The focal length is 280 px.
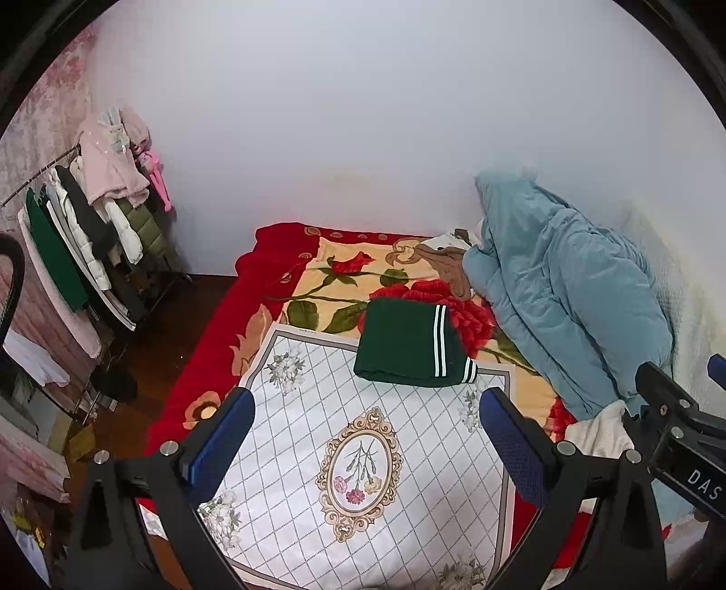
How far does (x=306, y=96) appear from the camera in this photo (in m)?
0.956

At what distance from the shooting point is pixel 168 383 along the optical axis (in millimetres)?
1240

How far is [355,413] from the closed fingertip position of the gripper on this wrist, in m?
0.675

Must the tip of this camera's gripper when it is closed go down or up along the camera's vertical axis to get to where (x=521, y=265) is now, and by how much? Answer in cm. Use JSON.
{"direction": "up", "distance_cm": 19.6}

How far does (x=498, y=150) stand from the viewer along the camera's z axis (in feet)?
3.353

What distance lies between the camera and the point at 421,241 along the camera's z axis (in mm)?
1314

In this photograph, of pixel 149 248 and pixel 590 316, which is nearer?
pixel 590 316

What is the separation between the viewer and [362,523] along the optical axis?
1.757ft

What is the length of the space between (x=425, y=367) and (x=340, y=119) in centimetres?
108.8

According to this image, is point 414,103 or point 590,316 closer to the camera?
point 590,316

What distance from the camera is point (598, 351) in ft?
2.249

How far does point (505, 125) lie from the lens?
93.4 cm

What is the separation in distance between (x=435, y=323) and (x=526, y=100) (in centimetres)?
109.4

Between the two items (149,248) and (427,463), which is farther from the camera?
(149,248)

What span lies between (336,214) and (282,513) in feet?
4.265

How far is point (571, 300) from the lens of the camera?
0.752m

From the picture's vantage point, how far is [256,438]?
2.236 feet

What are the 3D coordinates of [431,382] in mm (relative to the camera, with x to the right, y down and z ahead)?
(196, 233, 813)

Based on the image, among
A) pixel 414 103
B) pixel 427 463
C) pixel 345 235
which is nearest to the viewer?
pixel 427 463

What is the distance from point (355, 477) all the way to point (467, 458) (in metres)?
0.309

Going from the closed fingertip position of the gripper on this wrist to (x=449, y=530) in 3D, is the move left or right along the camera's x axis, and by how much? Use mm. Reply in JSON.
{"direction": "right", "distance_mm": 211}

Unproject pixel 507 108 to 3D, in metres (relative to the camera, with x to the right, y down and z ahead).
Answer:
(0.623, -0.876, 0.872)

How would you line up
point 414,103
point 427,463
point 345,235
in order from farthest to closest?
point 345,235 > point 414,103 > point 427,463

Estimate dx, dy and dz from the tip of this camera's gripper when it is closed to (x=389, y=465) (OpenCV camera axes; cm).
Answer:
(5.8, 38.7, 51.6)

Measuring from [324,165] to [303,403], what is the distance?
105.0cm

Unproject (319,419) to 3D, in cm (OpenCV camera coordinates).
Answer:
(-13.5, 32.0, 73.3)

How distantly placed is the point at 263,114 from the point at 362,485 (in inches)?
59.66
